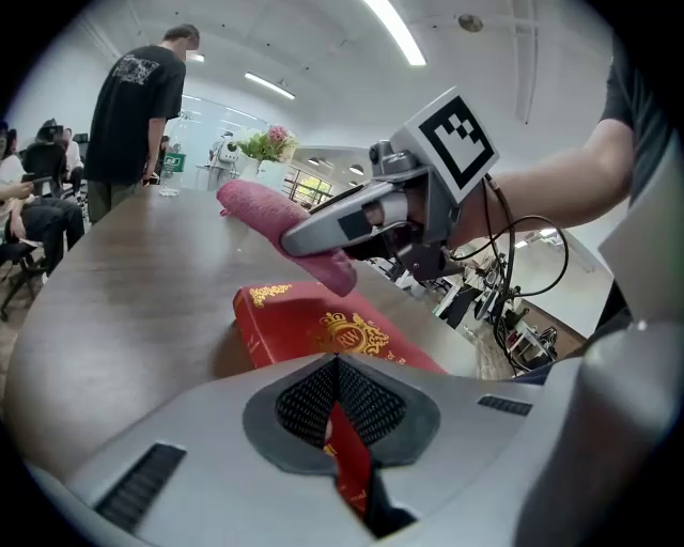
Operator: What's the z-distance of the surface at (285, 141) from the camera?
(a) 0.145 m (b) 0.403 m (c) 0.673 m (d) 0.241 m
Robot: (b) 0.403 m
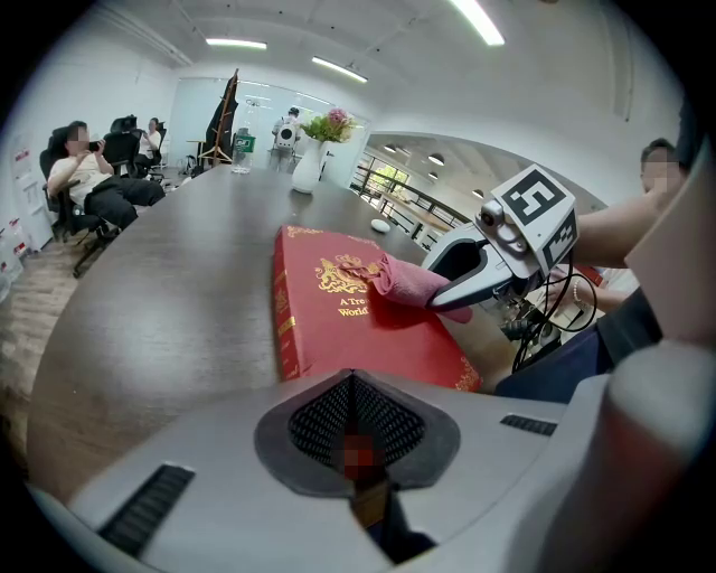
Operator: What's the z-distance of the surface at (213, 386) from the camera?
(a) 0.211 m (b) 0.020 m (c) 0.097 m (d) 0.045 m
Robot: (c) 0.097 m
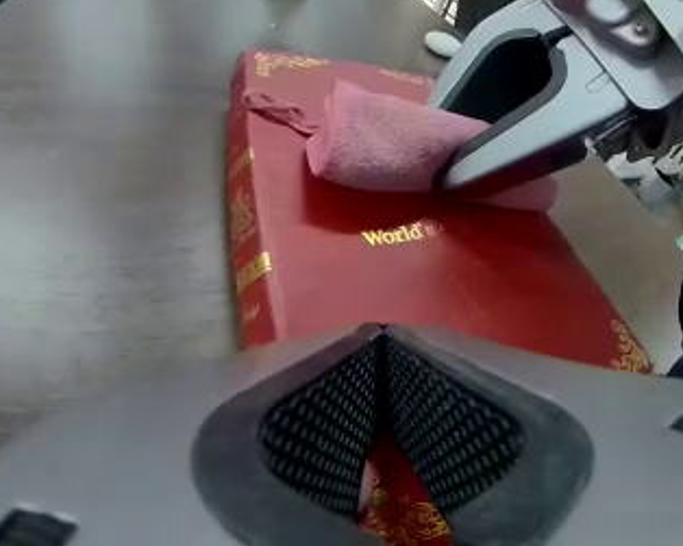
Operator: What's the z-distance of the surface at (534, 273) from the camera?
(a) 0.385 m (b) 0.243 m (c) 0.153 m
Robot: (c) 0.153 m
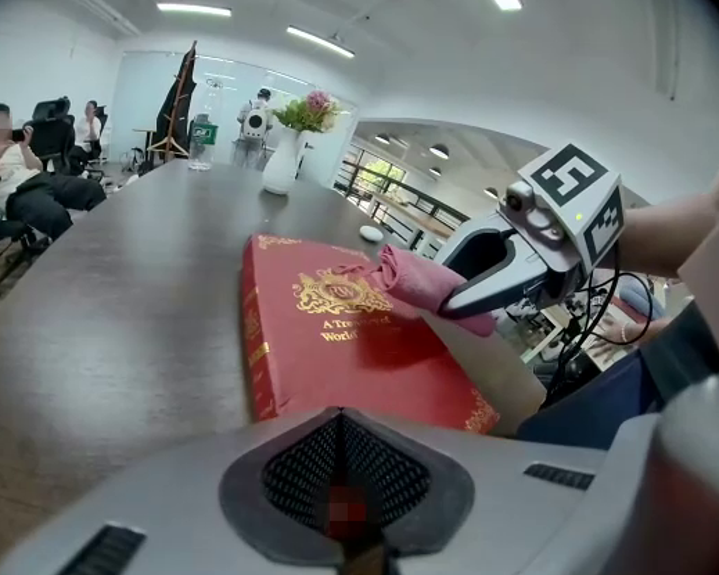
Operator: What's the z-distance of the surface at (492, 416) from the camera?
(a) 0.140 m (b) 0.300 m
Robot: (a) 0.140 m
